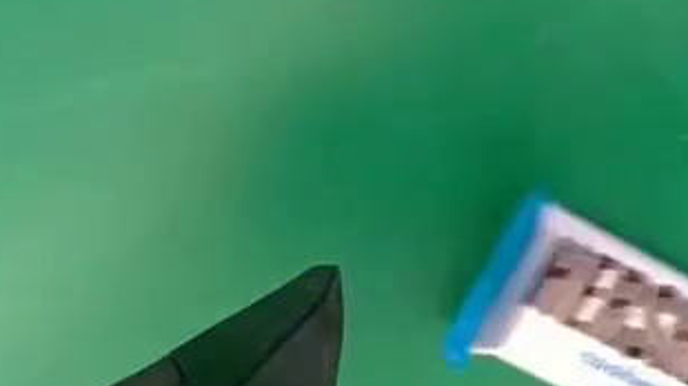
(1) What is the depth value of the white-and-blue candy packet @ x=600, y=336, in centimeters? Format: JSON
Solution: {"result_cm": 12}
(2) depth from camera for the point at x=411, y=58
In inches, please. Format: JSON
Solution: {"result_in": 5}
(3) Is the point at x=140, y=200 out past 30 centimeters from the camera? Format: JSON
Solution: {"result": false}
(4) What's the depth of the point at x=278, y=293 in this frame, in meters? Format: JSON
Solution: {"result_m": 0.10}
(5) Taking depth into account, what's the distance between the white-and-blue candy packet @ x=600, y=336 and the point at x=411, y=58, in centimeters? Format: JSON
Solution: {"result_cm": 6}
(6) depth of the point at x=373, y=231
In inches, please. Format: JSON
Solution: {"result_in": 5}
